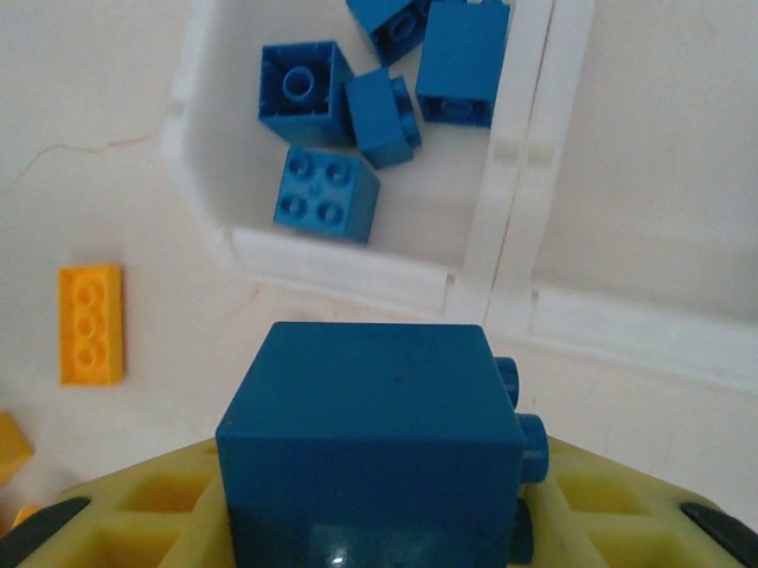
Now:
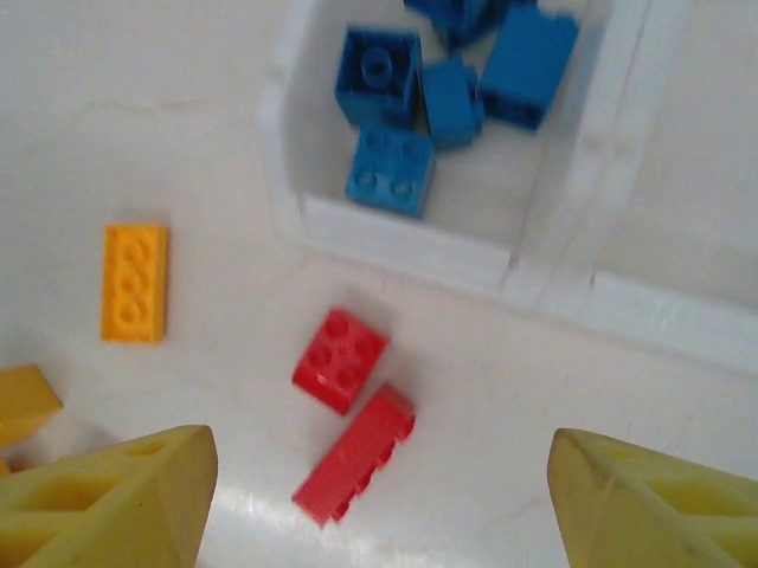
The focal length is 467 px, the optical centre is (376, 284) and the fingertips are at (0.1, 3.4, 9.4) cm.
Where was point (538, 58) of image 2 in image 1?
[466, 55]
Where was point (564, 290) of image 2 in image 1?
[506, 308]
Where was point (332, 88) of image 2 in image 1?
[255, 111]
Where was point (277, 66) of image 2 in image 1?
[177, 101]
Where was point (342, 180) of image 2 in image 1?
[272, 208]
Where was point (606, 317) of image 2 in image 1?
[557, 334]
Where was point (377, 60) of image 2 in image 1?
[299, 77]
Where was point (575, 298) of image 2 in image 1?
[519, 316]
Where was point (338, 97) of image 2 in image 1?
[264, 120]
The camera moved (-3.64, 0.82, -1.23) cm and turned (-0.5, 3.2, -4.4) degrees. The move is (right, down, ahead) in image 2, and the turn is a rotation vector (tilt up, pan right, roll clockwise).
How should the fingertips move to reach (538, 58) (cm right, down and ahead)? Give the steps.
In image 1: (466, 55)
Lens distortion: small
Corrected for the turn = (466, 55) rotated by (0.5, -3.2, 4.4) degrees = (457, 59)
Shift in x = 457 - 538 = -81 px
Pixels from centre = 457 - 376 = 81 px
Depth = (focal length · move right - pixels from centre · move ahead) / shift = (467 · (-3.64) - 81 · (-1.23)) / (-81) = (-1699.88 - (-99.63)) / (-81) = -1600.25 / (-81) = 19.8 cm
Right of the camera = (x - centre x) · depth / focal length = (538 - 376) · 19.8 / 467 = 6.9 cm
Down from the camera = (y - centre y) · depth / focal length = (58 - 284) · 19.8 / 467 = -9.6 cm
Offset = (right, down, depth) - fingertips = (6.9, -9.6, 19.8) - (0.1, 3.4, 9.4) = (6.8, -13.0, 10.4) cm
Would the fingertips close on that exact spot? no
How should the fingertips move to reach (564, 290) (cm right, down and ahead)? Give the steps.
In image 1: (506, 308)
Lens distortion: small
Corrected for the turn = (506, 308) rotated by (0.5, -3.2, 4.4) degrees = (476, 312)
Shift in x = 476 - 564 = -88 px
Pixels from centre = 476 - 376 = 100 px
Depth = (focal length · move right - pixels from centre · move ahead) / shift = (467 · (-3.64) - 100 · (-1.23)) / (-88) = (-1699.88 - (-123)) / (-88) = -1576.88 / (-88) = 17.9 cm
Right of the camera = (x - centre x) · depth / focal length = (564 - 376) · 17.9 / 467 = 7.2 cm
Down from the camera = (y - centre y) · depth / focal length = (290 - 284) · 17.9 / 467 = 0.2 cm
Offset = (right, down, depth) - fingertips = (7.2, 0.2, 17.9) - (0.1, 3.4, 9.4) = (7.1, -3.2, 8.5) cm
Would the fingertips close on that exact spot? no
